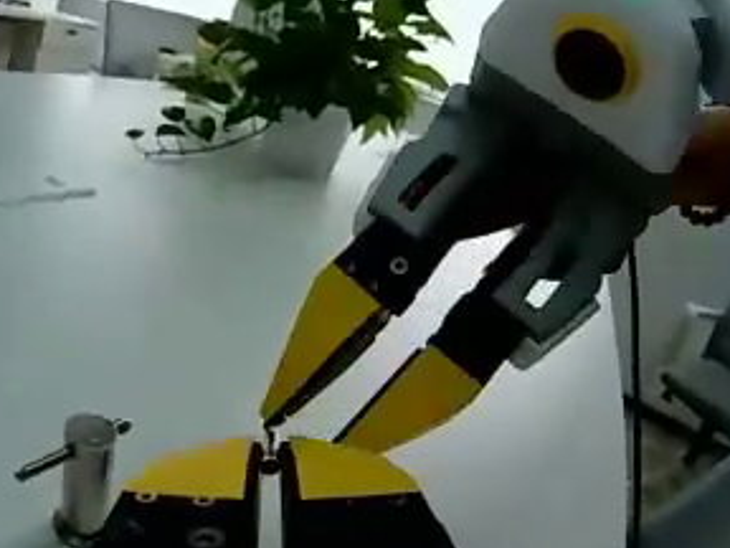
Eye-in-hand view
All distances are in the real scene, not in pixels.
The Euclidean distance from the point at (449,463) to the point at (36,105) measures 80.8 centimeters.
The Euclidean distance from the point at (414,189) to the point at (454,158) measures 1.8 centimeters.
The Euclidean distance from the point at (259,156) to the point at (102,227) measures 47.5 centimeters.
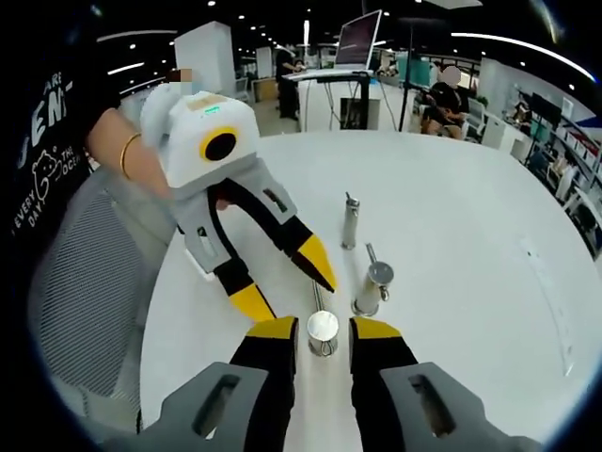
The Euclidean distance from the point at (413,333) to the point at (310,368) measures 9.8 centimeters.
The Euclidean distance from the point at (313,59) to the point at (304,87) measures 247.0 centimeters.
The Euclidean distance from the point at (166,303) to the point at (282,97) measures 367.4 centimeters.
